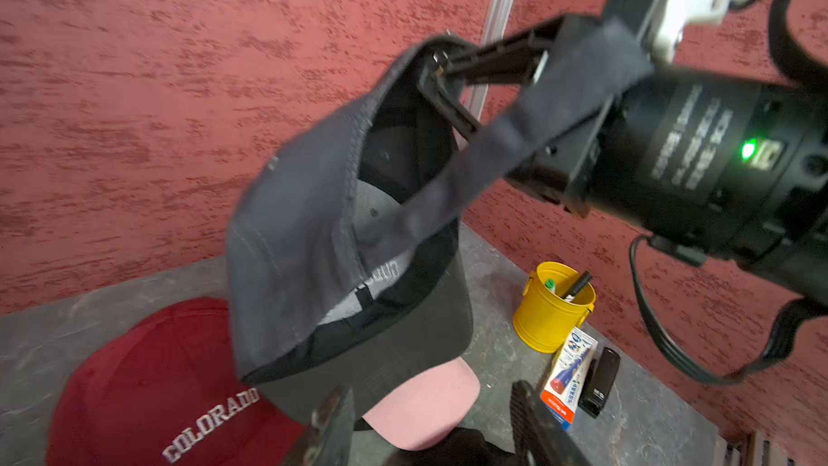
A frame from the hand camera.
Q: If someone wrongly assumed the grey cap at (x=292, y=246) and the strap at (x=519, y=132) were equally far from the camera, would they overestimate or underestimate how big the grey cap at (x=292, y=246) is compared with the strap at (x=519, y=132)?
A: Underestimate
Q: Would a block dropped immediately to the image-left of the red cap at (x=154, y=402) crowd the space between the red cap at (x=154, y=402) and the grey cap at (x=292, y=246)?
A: No
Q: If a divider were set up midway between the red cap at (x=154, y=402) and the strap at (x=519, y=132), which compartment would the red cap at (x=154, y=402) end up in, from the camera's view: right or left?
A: Left
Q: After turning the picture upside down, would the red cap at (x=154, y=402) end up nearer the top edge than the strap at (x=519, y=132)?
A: Yes
